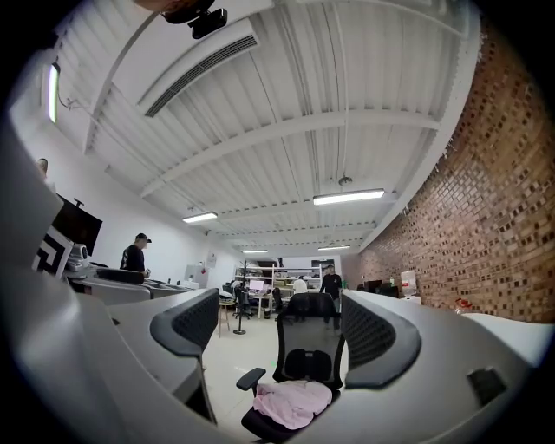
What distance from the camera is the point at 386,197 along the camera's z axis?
2372 millimetres

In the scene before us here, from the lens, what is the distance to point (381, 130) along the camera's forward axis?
1.26 m

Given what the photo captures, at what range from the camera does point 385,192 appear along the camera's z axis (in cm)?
234.5

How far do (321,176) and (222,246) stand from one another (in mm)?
4842

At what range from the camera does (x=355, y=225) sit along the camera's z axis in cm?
387.9

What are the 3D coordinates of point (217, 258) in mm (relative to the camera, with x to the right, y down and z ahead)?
(-2562, 1416, 4942)

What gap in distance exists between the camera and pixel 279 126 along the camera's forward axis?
1.36 m

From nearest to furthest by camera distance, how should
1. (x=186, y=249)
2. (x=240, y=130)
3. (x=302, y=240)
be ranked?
(x=240, y=130)
(x=186, y=249)
(x=302, y=240)

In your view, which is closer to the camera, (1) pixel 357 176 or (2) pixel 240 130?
(2) pixel 240 130

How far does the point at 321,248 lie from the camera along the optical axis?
198.71 inches

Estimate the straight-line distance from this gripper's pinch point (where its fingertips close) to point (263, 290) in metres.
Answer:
5.46

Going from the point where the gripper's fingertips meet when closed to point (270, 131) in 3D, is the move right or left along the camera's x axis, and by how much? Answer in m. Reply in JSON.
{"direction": "left", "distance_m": 0.114}

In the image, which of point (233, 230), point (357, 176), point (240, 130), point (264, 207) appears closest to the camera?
point (240, 130)

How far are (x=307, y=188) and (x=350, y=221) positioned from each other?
2104mm

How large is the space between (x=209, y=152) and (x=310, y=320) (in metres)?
2.34

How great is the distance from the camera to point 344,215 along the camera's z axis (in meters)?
3.41

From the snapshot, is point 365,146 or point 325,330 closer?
point 325,330

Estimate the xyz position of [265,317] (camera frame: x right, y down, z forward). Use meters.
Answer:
(-0.505, 3.320, 4.042)

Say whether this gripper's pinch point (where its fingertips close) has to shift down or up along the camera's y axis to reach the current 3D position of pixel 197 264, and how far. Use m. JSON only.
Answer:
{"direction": "down", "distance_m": 1.281}

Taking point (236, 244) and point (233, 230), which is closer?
point (233, 230)

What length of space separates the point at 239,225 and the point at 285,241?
2105 mm

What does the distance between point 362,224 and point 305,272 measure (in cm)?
303.4

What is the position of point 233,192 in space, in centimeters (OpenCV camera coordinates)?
(-100.7, -69.9, 270.7)

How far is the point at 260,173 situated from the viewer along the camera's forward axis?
2221mm

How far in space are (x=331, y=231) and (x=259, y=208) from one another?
247.1cm

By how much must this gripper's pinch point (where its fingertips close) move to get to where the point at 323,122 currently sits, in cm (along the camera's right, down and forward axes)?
(48.4, -118.2, 109.2)

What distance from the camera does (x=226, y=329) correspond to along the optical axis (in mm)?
2565
